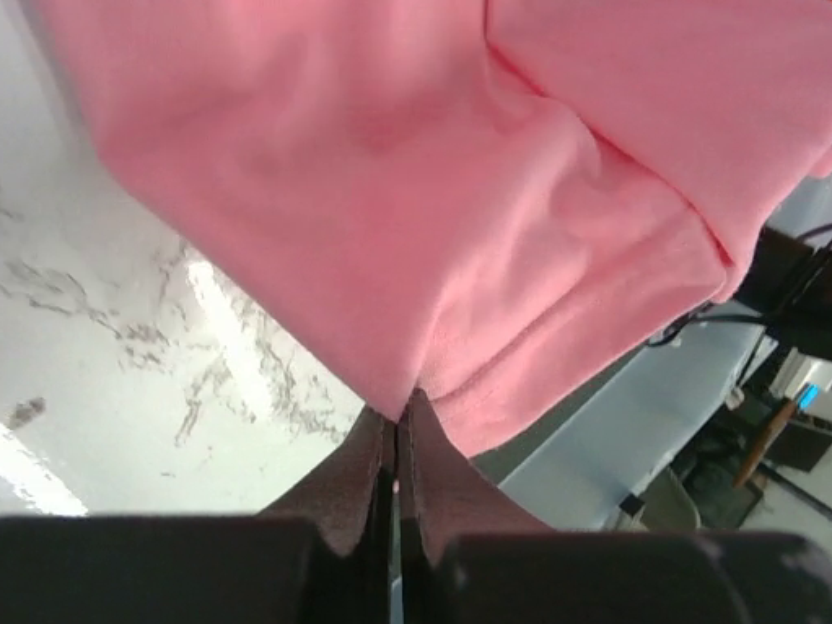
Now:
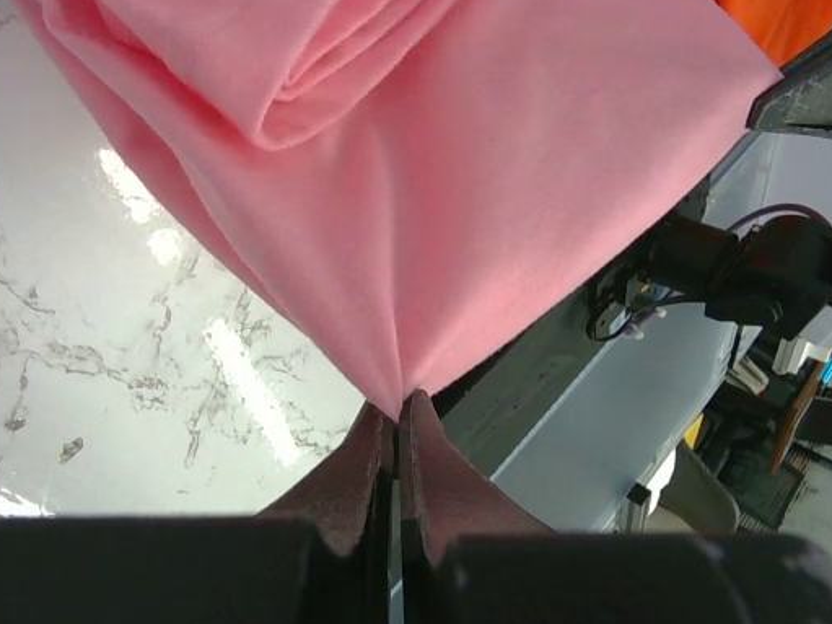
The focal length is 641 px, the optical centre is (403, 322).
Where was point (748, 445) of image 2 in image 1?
[713, 458]
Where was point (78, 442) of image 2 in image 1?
[38, 403]
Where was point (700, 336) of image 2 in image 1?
[722, 349]
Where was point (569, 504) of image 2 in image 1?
[566, 509]
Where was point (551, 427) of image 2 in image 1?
[570, 430]
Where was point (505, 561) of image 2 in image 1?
on the gripper
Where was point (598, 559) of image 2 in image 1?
on the gripper
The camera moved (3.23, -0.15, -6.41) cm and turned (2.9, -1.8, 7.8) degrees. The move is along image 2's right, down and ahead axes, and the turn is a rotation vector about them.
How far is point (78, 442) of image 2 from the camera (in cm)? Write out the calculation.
Same point in image 1: (38, 403)
Lens distortion: small
Without the rotation = (38, 403) rotated by (-2.9, 1.8, -7.8) degrees = (77, 482)
Shift in y = 482 - 442 = 40 px
Pixels from centre = 482 - 322 = 160 px
Depth = (focal length · move down - pixels from centre · move ahead) / shift = (641 · (-0.15) - 160 · (-6.41)) / 40 = (-96.15 - (-1025.6)) / 40 = 929.45 / 40 = 23.2 cm
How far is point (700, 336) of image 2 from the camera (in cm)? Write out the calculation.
Same point in image 1: (722, 349)
Lens distortion: small
Without the rotation = (722, 349) rotated by (-2.9, 1.8, -7.8) degrees = (751, 336)
Shift in x = 751 - 700 = 51 px
Pixels from centre = 751 - 403 = 348 px
Depth = (focal length · move right - pixels from centre · move ahead) / shift = (641 · 3.23 - 348 · (-6.41)) / 51 = (2070.43 - (-2230.68)) / 51 = 4301.11 / 51 = 84.3 cm
